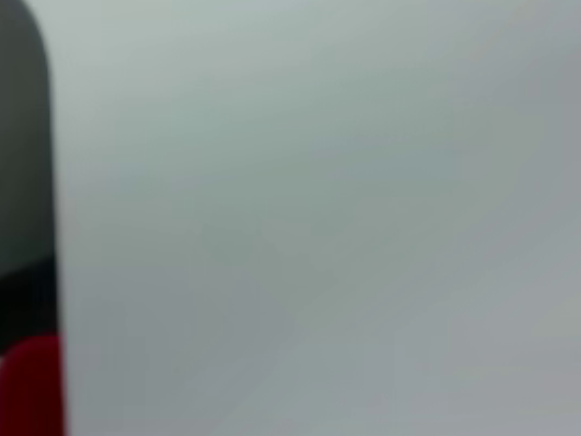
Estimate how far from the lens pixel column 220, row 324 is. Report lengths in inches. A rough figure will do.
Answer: 11
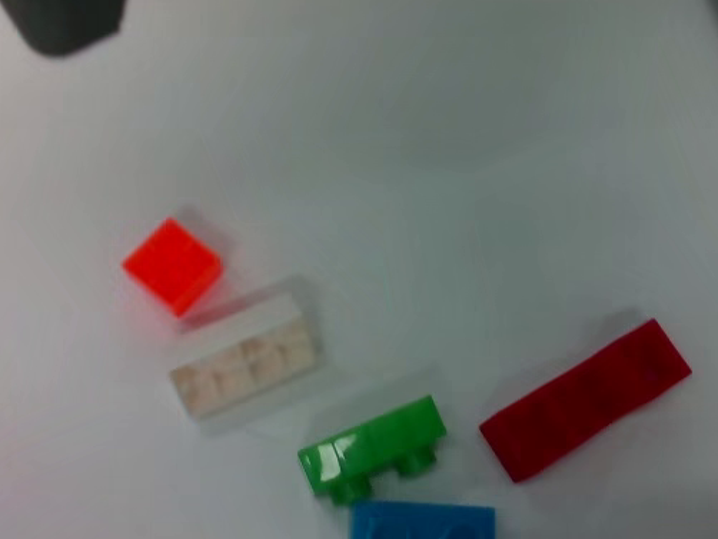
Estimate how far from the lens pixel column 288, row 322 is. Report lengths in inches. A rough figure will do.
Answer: 8
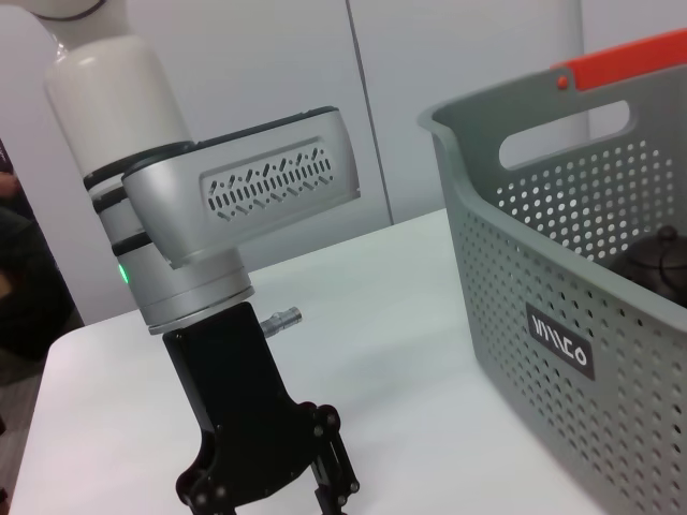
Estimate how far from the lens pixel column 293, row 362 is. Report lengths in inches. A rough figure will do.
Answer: 22
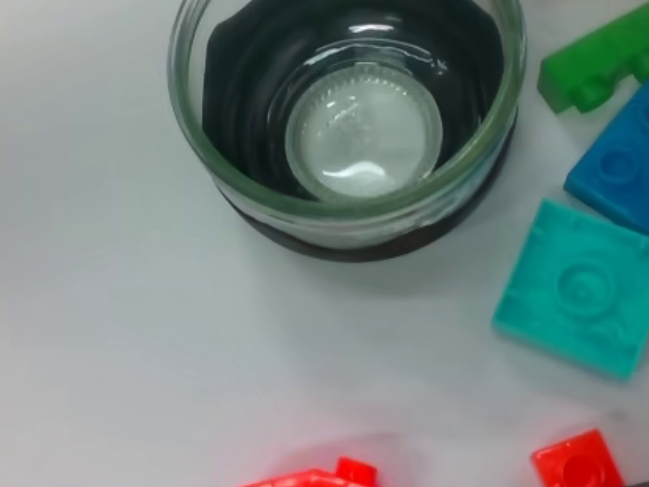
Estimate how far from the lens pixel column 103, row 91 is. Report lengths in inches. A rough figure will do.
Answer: 10
